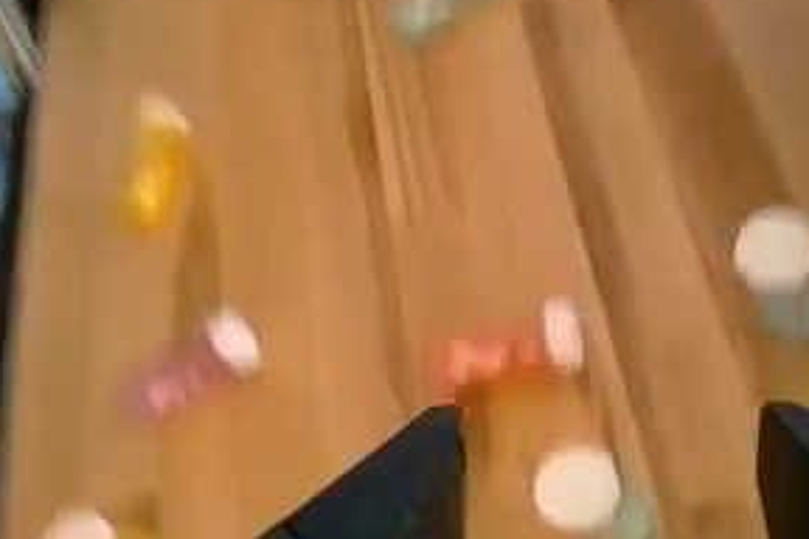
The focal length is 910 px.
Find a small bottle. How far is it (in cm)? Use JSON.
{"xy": [164, 127], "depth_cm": 50.0}
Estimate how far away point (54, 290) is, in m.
0.492
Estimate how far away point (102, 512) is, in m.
0.416
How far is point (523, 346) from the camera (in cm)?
37.7
